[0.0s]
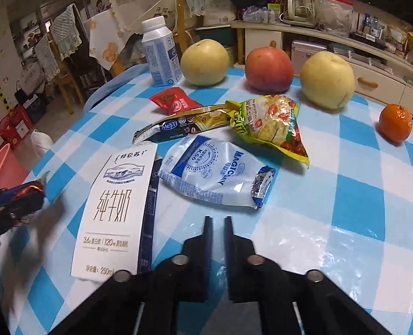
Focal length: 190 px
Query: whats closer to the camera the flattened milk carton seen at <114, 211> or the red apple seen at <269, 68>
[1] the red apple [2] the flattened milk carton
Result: 2
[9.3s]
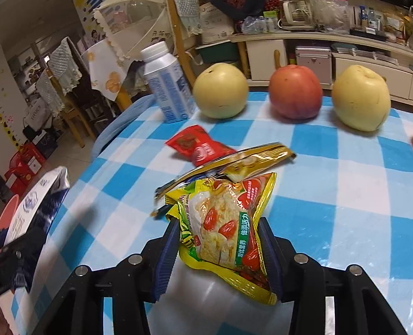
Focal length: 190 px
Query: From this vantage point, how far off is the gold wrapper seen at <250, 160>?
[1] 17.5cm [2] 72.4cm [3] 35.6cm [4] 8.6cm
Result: 1
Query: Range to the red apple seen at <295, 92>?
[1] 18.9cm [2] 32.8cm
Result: 1
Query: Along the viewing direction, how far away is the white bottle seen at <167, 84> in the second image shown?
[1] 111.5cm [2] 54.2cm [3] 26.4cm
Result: 3
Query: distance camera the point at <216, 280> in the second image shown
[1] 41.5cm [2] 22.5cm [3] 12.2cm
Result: 3
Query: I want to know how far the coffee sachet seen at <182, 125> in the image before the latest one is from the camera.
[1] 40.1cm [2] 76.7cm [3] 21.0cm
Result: 3
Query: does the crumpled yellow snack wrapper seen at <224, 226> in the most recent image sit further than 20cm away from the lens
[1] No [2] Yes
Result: 1
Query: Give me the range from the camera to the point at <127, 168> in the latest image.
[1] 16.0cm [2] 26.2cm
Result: 2
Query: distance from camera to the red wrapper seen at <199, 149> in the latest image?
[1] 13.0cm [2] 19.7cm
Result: 2
